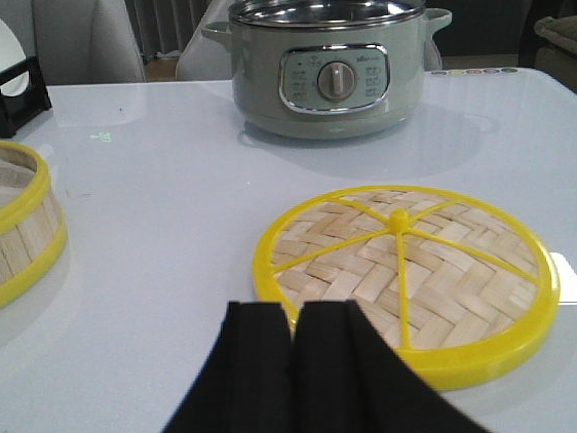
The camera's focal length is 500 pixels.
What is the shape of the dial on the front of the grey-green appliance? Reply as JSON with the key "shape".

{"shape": "round"}

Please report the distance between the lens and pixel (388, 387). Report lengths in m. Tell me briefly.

Roughly 0.08 m.

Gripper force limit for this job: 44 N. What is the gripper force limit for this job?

The gripper force limit is 44 N.

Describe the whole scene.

A white table holds a woven piece with yellow trim on the right and part of a similar yellow-rimmed woven item at the left edge. A grey-green electric pot with a control knob stands towards the back. The dark gripper reaches in from the bottom of the view.

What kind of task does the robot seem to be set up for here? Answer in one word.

Cooking

